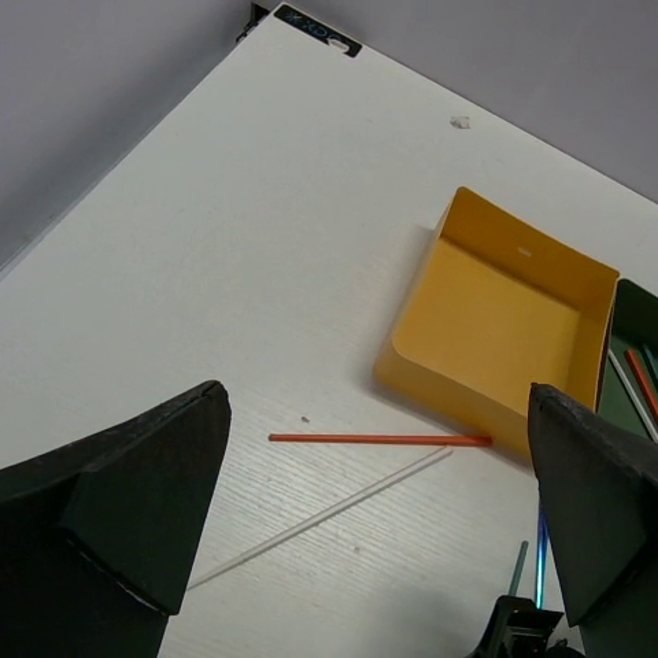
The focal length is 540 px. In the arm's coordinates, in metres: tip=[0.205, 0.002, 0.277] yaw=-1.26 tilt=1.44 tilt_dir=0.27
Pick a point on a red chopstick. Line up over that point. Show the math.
Red chopstick: pixel (379, 439)
Going straight down, the gripper lands at: (251, 552)
Gap right in the picture ≈ 0.088 m
Gap up in the picture ≈ 0.091 m
Picture right, in the arm's axes = (cos(yaw), sin(yaw)) = (cos(-1.26), sin(-1.26)) = (0.306, -0.952)
Picture up, in the arm's axes = (-sin(yaw), cos(yaw)) = (0.952, 0.306)
Move = gap right × picture right + gap up × picture up = 0.088 × (0.306, -0.952) + 0.091 × (0.952, 0.306) = (0.114, -0.056) m
Goal = tip + move = (0.205, 0.002) + (0.114, -0.056) = (0.319, -0.054) m
Length of the move = √(0.114² + (-0.056)²) = 0.127 m
Lined up to begin with (within 0.02 m)? 0.127 ≥ 0.02, so no
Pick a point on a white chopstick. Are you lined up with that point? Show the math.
White chopstick: pixel (324, 514)
Going straight down, the gripper lands at: (251, 552)
Gap right in the picture ≈ 0.048 m
Gap up in the picture ≈ 0.030 m
Picture right, in the arm's axes = (cos(yaw), sin(yaw)) = (cos(-1.26), sin(-1.26)) = (0.306, -0.952)
Picture up, in the arm's axes = (-sin(yaw), cos(yaw)) = (0.952, 0.306)
Move = gap right × picture right + gap up × picture up = 0.048 × (0.306, -0.952) + 0.030 × (0.952, 0.306) = (0.043, -0.037) m
Goal = tip + move = (0.205, 0.002) + (0.043, -0.037) = (0.248, -0.035) m
Length of the move = √(0.043² + (-0.037)²) = 0.057 m
Lined up (within 0.02 m)? 0.057 ≥ 0.02, so no
